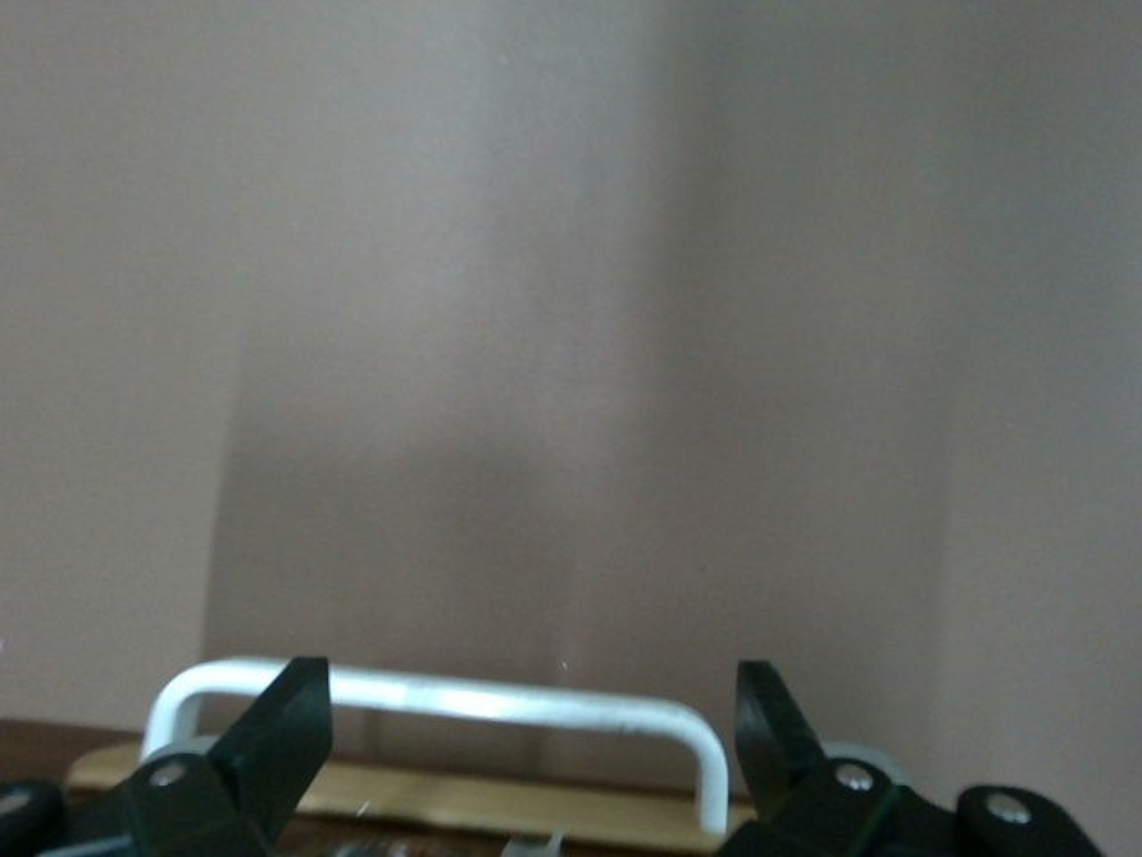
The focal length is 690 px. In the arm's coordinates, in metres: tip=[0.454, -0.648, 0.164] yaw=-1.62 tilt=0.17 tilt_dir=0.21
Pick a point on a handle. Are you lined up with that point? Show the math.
Handle: at (466, 698)
Spot straight below the gripper: (572, 591)
Gap right in the image ≈ -0.026 m
Gap up in the image ≈ -0.014 m
Image right, in the arm's axes = (cos(yaw), sin(yaw)) = (cos(-1.62), sin(-1.62)) = (-0.049, -0.999)
Image up, in the arm's axes = (-sin(yaw), cos(yaw)) = (0.999, -0.049)
Move = gap right × image right + gap up × image up = -0.026 × (-0.049, -0.999) + (-0.014) × (0.999, -0.049) = (-0.013, 0.027) m
New position = tip + move = (0.454, -0.648) + (-0.013, 0.027) = (0.441, -0.621) m
Distance to move = √((-0.013)² + 0.027²) = 0.030 m
Lined up (within 0.02 m)? 0.030 ≥ 0.02, so no
